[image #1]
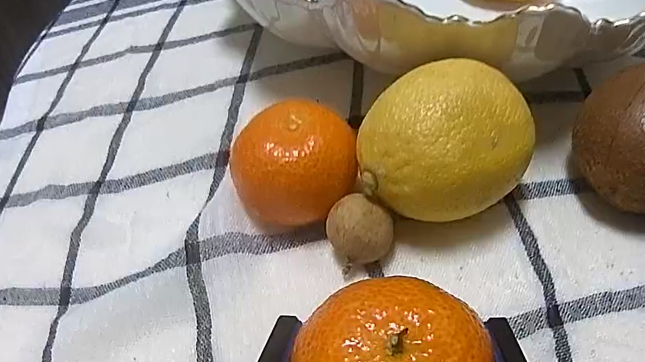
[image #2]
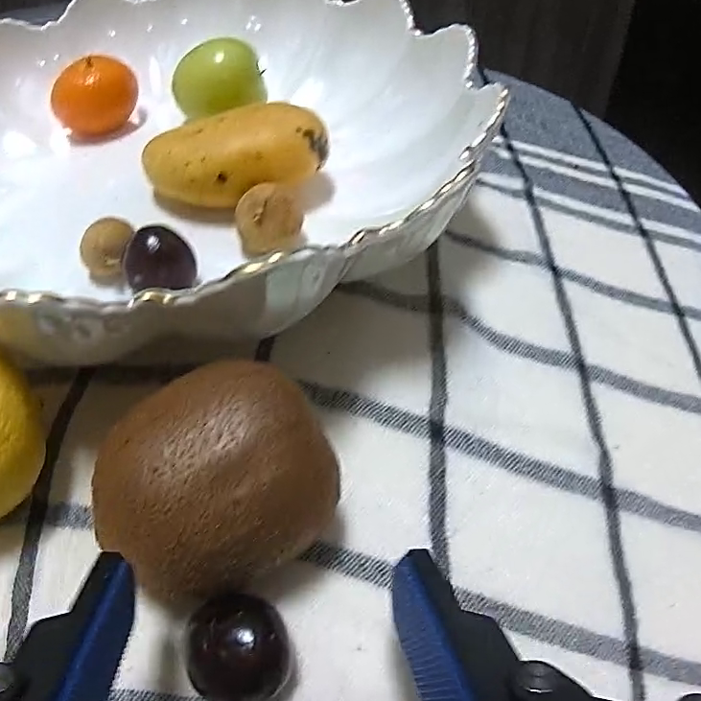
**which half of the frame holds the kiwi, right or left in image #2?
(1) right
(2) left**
2

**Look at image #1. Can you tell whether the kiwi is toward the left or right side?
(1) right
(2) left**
1

